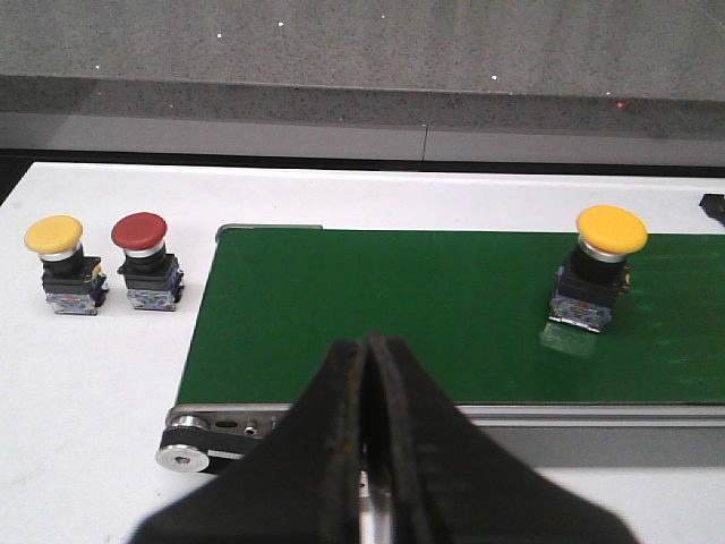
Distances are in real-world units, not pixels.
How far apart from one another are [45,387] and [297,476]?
39.1cm

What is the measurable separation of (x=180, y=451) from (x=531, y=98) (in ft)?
1.447

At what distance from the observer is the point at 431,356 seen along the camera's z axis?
33.8 cm

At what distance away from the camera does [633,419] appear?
0.325 metres

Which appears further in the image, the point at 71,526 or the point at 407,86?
the point at 407,86

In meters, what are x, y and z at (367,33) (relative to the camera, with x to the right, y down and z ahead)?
(0.005, -0.244, 0.638)

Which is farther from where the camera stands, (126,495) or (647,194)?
(647,194)

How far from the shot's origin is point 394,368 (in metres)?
0.100

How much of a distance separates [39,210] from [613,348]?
507 mm

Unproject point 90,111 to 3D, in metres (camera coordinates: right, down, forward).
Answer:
(-0.272, -0.135, 0.558)

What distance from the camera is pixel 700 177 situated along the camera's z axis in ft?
2.042

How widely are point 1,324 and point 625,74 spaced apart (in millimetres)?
616

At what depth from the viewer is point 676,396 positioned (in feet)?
1.063

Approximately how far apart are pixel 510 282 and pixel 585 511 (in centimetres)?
33.8

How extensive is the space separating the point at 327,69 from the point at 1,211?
0.340m

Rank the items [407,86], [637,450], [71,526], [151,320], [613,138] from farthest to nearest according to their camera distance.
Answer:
[613,138], [407,86], [151,320], [637,450], [71,526]

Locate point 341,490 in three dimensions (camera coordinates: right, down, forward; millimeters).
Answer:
(-3, 28, 65)

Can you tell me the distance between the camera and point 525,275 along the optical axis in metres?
0.395

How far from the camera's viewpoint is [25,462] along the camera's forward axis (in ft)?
1.139

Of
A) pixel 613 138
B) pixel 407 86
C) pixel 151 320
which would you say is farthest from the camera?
pixel 613 138

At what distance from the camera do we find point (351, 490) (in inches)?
2.70

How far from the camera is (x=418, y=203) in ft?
1.843
